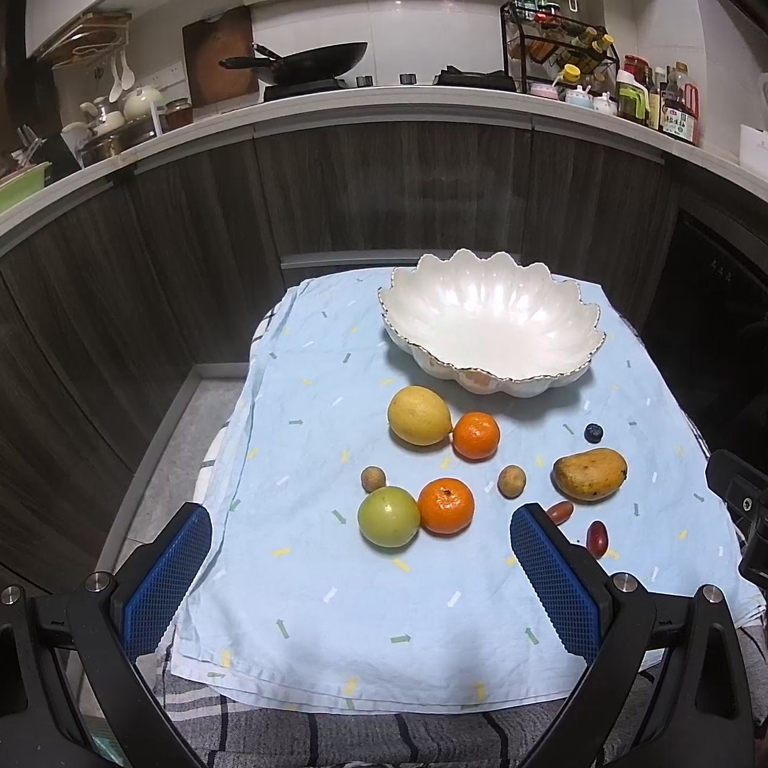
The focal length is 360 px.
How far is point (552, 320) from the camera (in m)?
0.449
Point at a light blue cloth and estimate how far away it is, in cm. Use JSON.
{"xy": [297, 612], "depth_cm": 24.8}
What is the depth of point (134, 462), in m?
0.832
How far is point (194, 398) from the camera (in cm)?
113.2
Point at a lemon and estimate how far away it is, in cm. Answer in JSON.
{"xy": [419, 415], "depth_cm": 32.4}
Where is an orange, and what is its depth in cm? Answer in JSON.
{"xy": [445, 503], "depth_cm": 27.0}
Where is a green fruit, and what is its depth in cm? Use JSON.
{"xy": [389, 519], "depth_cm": 25.9}
